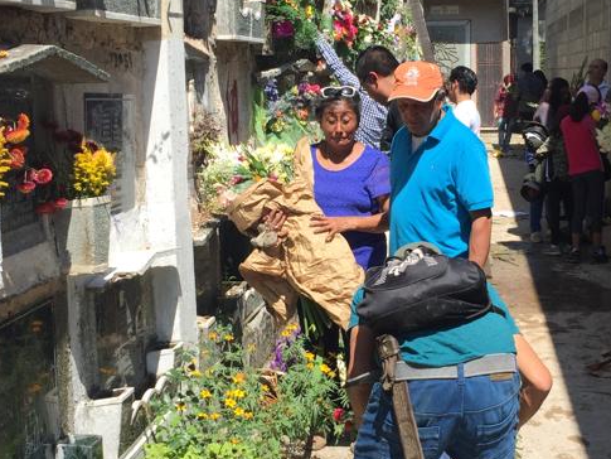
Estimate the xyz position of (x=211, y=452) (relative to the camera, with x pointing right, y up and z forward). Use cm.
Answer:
(-45, -108, 465)

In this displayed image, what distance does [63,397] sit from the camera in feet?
13.9

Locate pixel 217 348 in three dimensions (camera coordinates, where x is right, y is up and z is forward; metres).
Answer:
(-0.52, -0.71, 5.69)

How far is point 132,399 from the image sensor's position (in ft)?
15.6

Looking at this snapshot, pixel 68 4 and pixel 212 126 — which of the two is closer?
pixel 68 4

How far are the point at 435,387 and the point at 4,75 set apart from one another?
1842 mm

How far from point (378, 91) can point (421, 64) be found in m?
1.99

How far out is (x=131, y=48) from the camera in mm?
4960

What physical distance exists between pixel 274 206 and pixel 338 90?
68 centimetres

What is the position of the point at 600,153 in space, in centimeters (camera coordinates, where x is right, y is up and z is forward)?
(313, 81, 1001)

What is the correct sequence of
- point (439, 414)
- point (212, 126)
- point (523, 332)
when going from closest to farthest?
point (439, 414)
point (212, 126)
point (523, 332)

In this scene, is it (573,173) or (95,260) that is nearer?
(95,260)

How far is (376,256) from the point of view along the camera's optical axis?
500 centimetres

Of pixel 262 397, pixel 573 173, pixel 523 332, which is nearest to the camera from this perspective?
pixel 262 397

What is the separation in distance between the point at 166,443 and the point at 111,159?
5.02 feet

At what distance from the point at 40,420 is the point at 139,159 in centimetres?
160

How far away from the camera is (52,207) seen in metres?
3.67

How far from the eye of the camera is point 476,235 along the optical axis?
3480mm

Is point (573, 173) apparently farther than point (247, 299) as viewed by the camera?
Yes

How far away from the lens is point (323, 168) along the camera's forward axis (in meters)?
5.03

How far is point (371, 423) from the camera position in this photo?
3.23 metres

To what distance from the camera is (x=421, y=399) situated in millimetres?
3088

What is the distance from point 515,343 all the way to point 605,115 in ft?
23.0
